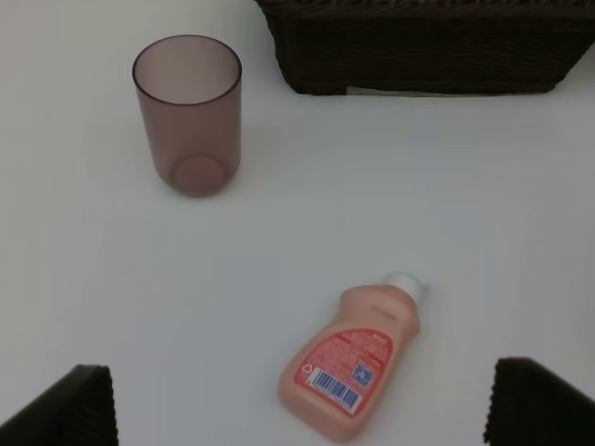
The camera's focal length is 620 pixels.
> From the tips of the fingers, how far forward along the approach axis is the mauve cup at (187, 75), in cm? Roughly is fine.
34 cm
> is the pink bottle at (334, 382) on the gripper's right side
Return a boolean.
true
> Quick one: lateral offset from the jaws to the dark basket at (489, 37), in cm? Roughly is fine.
right 15 cm
